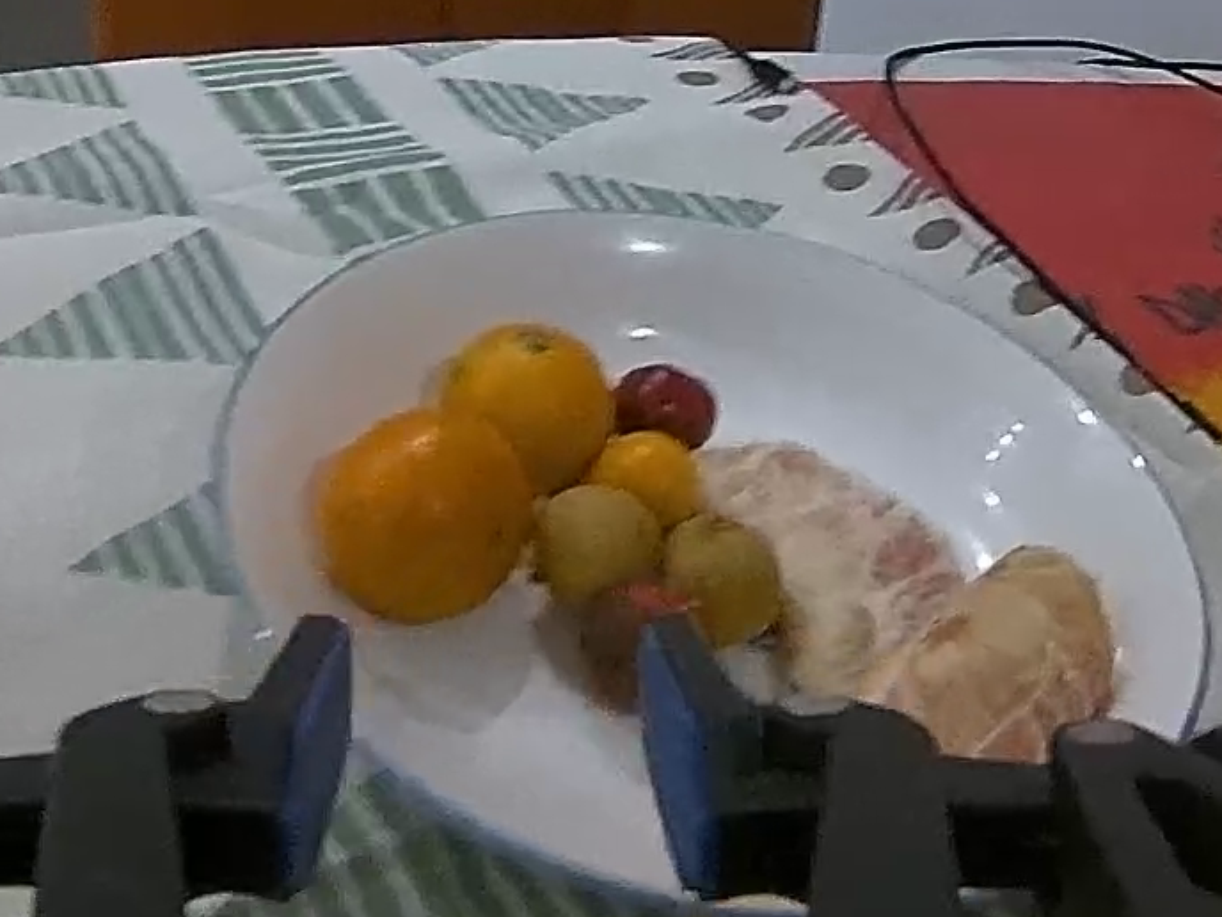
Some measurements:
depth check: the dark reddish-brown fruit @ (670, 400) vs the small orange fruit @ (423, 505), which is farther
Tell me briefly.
It would be the dark reddish-brown fruit.
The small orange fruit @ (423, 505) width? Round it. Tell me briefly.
Best guess: 0.04 m.
